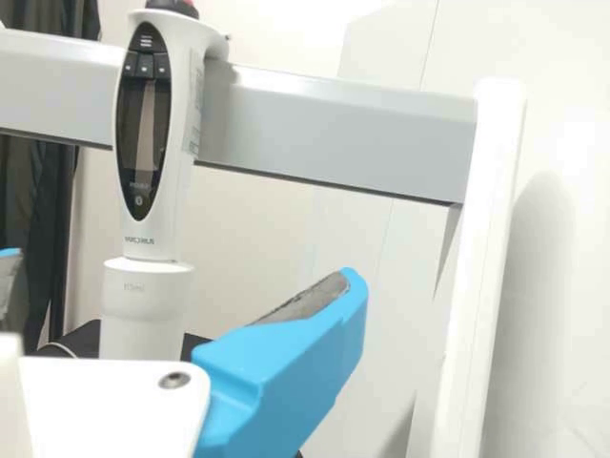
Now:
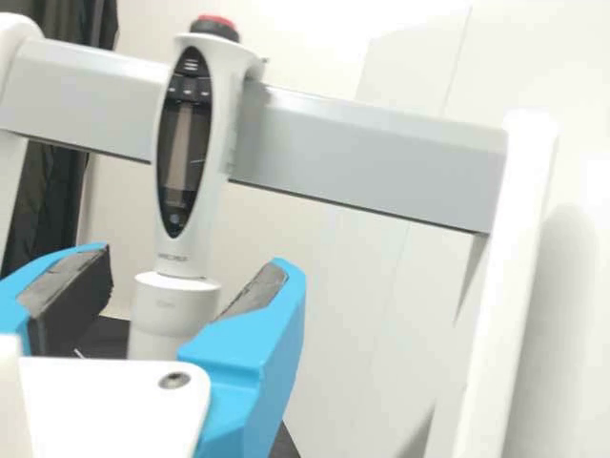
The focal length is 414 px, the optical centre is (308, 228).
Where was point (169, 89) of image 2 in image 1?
[124, 67]
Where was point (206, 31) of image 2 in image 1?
[161, 8]
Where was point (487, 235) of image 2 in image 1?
[460, 205]
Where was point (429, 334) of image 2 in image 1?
[414, 314]
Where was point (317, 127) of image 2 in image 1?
[283, 103]
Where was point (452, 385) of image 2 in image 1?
[431, 359]
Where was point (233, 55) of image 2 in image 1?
[191, 31]
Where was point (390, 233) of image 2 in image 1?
[374, 216]
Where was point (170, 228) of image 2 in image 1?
[135, 210]
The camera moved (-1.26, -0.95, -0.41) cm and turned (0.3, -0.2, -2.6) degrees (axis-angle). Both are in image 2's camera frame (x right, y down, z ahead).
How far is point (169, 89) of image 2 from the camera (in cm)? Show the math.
Match in image 1: (124, 67)
Lens distortion: small
Without the rotation = (124, 67) rotated by (-0.3, 0.2, 2.6) degrees = (134, 62)
Parallax in x = 134 − 169 = -35 px
Pixels from centre = 134 − 308 = -174 px
Depth = (focal length × move right − pixels from centre × move ahead) / parallax = (414 × (-1.26) − (-174) × (-0.41)) / (-35) = (-521.64 − 71.34) / (-35) = -592.98 / (-35) = 16.9 cm
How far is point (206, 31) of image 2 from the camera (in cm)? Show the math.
Match in image 1: (161, 8)
Lens distortion: small
Without the rotation = (161, 8) rotated by (-0.3, 0.2, 2.6) degrees = (173, 5)
Parallax in x = 173 − 206 = -33 px
Pixels from centre = 173 − 308 = -135 px
Depth = (focal length × move right − pixels from centre × move ahead) / parallax = (414 × (-1.26) − (-135) × (-0.41)) / (-33) = (-521.64 − 55.35) / (-33) = -576.99 / (-33) = 17.5 cm
